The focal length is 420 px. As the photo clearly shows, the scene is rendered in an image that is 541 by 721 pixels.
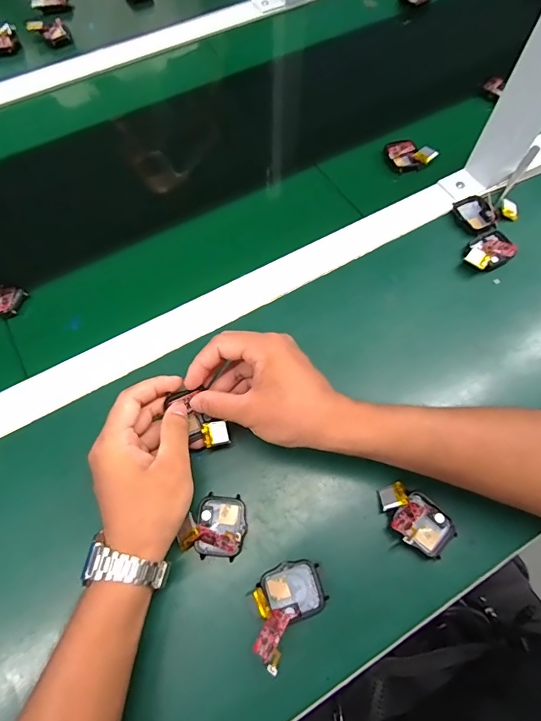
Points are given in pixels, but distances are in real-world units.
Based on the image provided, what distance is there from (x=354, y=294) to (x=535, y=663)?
0.334 m

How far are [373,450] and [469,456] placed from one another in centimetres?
6.7

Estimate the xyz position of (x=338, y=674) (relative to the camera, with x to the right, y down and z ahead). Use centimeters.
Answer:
(4.9, 22.5, 30.2)

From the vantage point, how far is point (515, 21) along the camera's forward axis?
48.8cm

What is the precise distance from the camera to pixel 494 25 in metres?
0.518

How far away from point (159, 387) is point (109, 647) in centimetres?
16.9

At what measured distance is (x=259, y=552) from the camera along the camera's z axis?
336 mm

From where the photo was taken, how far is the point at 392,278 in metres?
0.423

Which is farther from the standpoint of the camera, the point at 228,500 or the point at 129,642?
the point at 228,500

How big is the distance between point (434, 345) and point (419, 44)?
510 mm

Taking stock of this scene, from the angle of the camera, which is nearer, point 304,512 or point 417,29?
point 304,512

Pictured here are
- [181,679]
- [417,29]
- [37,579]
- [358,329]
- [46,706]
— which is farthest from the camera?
[417,29]

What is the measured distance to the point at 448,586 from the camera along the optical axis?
1.070ft

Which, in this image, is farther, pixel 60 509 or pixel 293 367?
pixel 60 509

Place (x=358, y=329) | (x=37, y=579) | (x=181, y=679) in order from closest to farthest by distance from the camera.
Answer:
(x=181, y=679), (x=37, y=579), (x=358, y=329)

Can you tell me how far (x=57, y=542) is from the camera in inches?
13.72

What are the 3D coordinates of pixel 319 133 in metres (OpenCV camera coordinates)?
(0.096, -0.446, 0.829)

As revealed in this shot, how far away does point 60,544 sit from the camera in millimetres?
349

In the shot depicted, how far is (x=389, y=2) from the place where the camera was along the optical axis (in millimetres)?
636

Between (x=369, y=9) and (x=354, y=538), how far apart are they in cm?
75.2

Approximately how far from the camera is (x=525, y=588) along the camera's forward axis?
1.738 ft

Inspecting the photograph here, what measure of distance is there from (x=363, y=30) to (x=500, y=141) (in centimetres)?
39.7

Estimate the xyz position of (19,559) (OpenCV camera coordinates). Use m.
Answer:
(-0.200, 0.158, 0.337)
